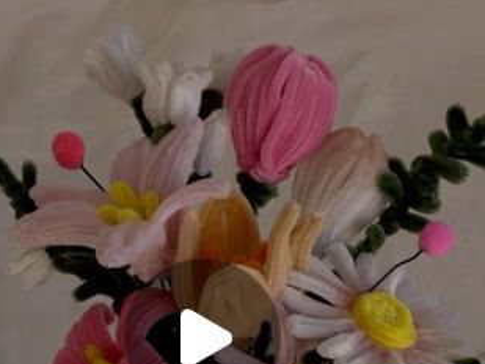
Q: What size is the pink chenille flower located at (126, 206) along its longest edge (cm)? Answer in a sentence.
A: That's around 11 cm.
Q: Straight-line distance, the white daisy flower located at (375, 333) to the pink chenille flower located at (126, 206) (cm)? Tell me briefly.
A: Roughly 15 cm in a straight line.
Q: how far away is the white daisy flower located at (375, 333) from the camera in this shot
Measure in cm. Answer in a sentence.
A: I'd say 81 cm.
